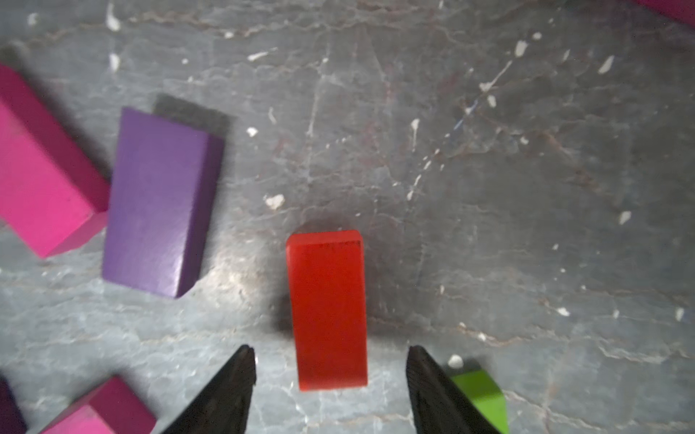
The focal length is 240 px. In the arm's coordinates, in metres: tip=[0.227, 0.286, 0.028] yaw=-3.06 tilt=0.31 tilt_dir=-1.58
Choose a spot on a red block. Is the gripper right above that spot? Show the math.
Red block: at (327, 255)
Where the gripper would land: (338, 356)
Gap right in the image ≈ -0.004 m
Gap up in the image ≈ 0.037 m
Image right, in the arm's axes = (cos(yaw), sin(yaw)) = (cos(-3.06), sin(-3.06)) = (-0.997, -0.082)
Image up, in the arm's axes = (-sin(yaw), cos(yaw)) = (0.082, -0.997)
Move = gap right × image right + gap up × image up = -0.004 × (-0.997, -0.082) + 0.037 × (0.082, -0.997) = (0.007, -0.037) m
Target = tip + move = (0.227, 0.286) + (0.007, -0.037) = (0.234, 0.249) m
Length of the move = √(0.007² + (-0.037)²) = 0.038 m
Lined up (within 0.02 m)? 0.038 ≥ 0.02, so no
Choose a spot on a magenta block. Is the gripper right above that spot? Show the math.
Magenta block: at (54, 190)
Where the gripper would land: (338, 356)
Gap right in the image ≈ -0.101 m
Gap up in the image ≈ 0.059 m
Image right, in the arm's axes = (cos(yaw), sin(yaw)) = (cos(-3.06), sin(-3.06)) = (-0.997, -0.082)
Image up, in the arm's axes = (-sin(yaw), cos(yaw)) = (0.082, -0.997)
Move = gap right × image right + gap up × image up = -0.101 × (-0.997, -0.082) + 0.059 × (0.082, -0.997) = (0.106, -0.051) m
Target = tip + move = (0.227, 0.286) + (0.106, -0.051) = (0.333, 0.235) m
Length of the move = √(0.106² + (-0.051)²) = 0.118 m
Lined up (within 0.02 m)? 0.118 ≥ 0.02, so no
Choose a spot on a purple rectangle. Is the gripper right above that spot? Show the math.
Purple rectangle: at (167, 156)
Where the gripper would land: (338, 356)
Gap right in the image ≈ -0.059 m
Gap up in the image ≈ 0.071 m
Image right, in the arm's axes = (cos(yaw), sin(yaw)) = (cos(-3.06), sin(-3.06)) = (-0.997, -0.082)
Image up, in the arm's axes = (-sin(yaw), cos(yaw)) = (0.082, -0.997)
Move = gap right × image right + gap up × image up = -0.059 × (-0.997, -0.082) + 0.071 × (0.082, -0.997) = (0.065, -0.066) m
Target = tip + move = (0.227, 0.286) + (0.065, -0.066) = (0.292, 0.220) m
Length of the move = √(0.065² + (-0.066)²) = 0.093 m
Lined up (within 0.02 m)? 0.093 ≥ 0.02, so no
